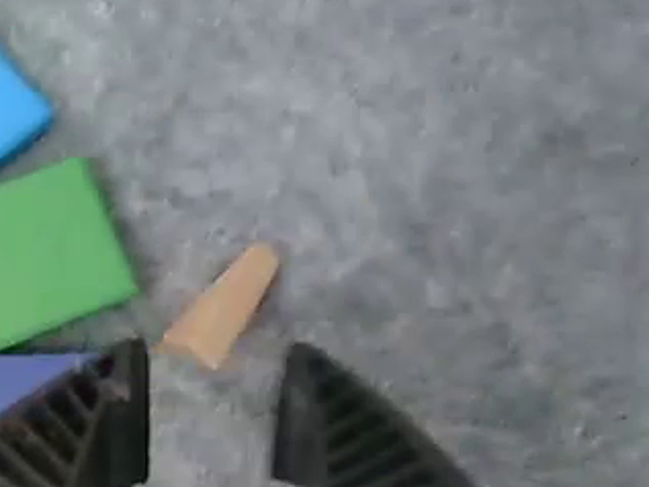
If the photo is cropped starting at the upper edge, would the green square be removed before the tan triangle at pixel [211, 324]?
a) yes b) no
a
If paint floods the photo upward from the bottom, does the tan triangle stay clear of it longer than the green square?
a) yes b) no
b
With the camera held level facing south, which way from centre lies the tan triangle, east or west?
a) east b) west
a
Suppose this photo were printed on window glass so it reads correctly from indoors. Seen from outdoors, is the tan triangle to the right or left of the green square?
a) right b) left
b
Using clock directions with 12 straight ahead, is the green square nearer 9 o'clock or 3 o'clock for someone behind the camera facing the same way?
a) 3 o'clock b) 9 o'clock
b
